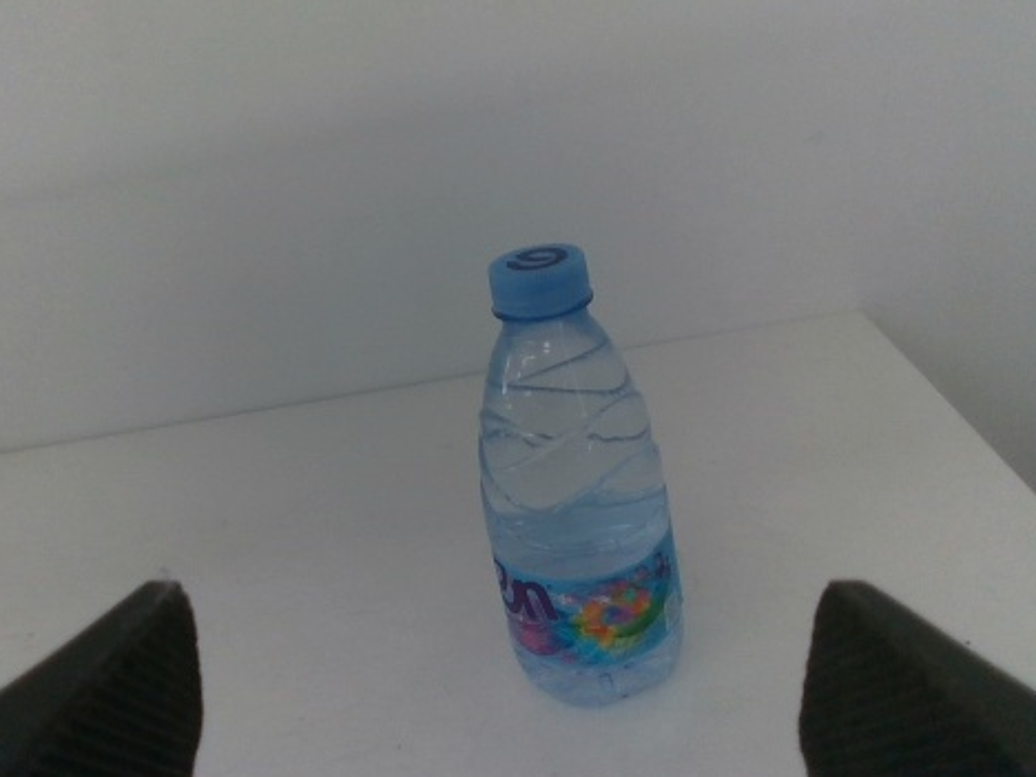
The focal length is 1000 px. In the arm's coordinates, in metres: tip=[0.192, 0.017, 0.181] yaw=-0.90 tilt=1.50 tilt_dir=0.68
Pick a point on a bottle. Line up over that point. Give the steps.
Bottle: at (570, 457)
Going straight down, the gripper lands: below the picture
Offset right in the picture ≈ 0.020 m
Offset up in the picture ≈ 0.195 m
Picture right, in the arm's axes = (cos(yaw), sin(yaw)) = (cos(-0.90), sin(-0.90)) = (0.622, -0.783)
Picture up, in the arm's axes = (-sin(yaw), cos(yaw)) = (0.783, 0.622)
Move = offset right * picture right + offset up * picture up = 0.020 * (0.622, -0.783) + 0.195 * (0.783, 0.622) = (0.165, 0.106) m
Goal = tip + move = (0.192, 0.017) + (0.165, 0.106) = (0.357, 0.123) m
Length of the move = sqrt(0.165^2 + 0.106^2) = 0.196 m
Lined up before the move (within 0.02 m)? 0.196 >= 0.02, so no
